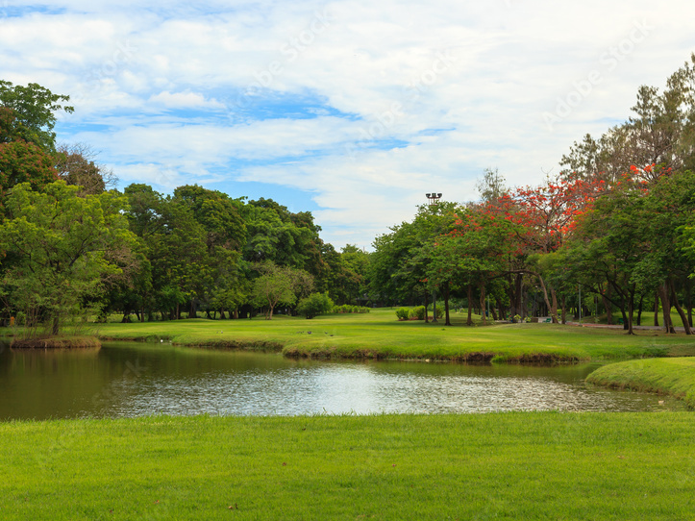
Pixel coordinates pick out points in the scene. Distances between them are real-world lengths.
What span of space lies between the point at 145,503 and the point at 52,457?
3044 mm

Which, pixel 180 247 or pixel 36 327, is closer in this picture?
pixel 36 327

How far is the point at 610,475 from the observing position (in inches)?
327

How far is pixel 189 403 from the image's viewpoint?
1973 centimetres

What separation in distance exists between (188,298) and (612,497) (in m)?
65.9

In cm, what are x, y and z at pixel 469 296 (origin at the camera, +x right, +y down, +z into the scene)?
(1135, 336, 6029)

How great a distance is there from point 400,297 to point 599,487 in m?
63.0

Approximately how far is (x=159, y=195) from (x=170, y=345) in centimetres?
3460

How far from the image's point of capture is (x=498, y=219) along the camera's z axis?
53.8 meters

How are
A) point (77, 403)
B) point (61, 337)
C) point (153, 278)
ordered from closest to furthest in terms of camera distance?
point (77, 403), point (61, 337), point (153, 278)

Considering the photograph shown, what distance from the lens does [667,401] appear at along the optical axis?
19544 millimetres

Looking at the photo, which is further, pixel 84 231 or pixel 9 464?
pixel 84 231

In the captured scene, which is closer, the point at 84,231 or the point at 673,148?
the point at 84,231

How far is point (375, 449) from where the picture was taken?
33.0ft

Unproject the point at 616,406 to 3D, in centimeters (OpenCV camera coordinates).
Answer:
(770, 417, 1865)

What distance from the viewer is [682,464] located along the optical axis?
8.97m

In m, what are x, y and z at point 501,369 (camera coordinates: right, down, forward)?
(6.76, 4.81, 28.55)

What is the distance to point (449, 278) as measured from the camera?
54881mm

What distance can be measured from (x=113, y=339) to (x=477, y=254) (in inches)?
1179

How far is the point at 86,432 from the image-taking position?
1185 centimetres

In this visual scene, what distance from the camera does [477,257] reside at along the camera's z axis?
54.8 m

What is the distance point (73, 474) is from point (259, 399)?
1237 centimetres

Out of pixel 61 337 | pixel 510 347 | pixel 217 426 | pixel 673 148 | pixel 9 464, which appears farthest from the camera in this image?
pixel 673 148
